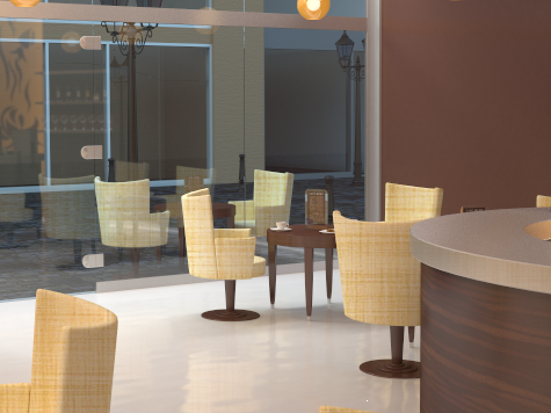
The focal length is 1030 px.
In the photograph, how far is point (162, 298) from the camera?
9166 millimetres

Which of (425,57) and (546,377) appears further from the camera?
(425,57)

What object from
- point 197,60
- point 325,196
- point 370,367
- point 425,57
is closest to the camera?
point 370,367

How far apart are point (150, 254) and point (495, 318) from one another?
5.95m

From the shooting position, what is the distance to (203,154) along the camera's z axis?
996cm

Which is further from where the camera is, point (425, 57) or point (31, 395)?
point (425, 57)

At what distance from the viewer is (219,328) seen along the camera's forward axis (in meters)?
7.93

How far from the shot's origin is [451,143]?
10247 mm

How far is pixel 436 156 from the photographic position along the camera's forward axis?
10.4 metres

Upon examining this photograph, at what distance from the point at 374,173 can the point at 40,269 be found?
12.8 ft

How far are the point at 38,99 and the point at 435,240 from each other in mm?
5325

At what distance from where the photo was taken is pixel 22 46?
347 inches

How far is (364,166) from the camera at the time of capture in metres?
11.1

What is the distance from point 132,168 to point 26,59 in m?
1.45

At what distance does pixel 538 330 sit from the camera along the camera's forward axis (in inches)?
155

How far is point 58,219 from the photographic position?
914 centimetres

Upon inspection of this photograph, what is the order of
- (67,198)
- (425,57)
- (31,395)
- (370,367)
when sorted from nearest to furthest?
(31,395) < (370,367) < (67,198) < (425,57)

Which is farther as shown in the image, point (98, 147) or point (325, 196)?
point (98, 147)

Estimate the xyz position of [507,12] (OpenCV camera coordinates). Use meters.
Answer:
(2.09, -1.77, 9.55)

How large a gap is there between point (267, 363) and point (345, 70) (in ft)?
15.7

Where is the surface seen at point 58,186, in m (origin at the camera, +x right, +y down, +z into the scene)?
(-1.95, -0.18, 9.11)

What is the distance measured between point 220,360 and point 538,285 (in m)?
3.43

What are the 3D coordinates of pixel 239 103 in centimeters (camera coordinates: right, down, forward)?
(-36, -101, 1015)
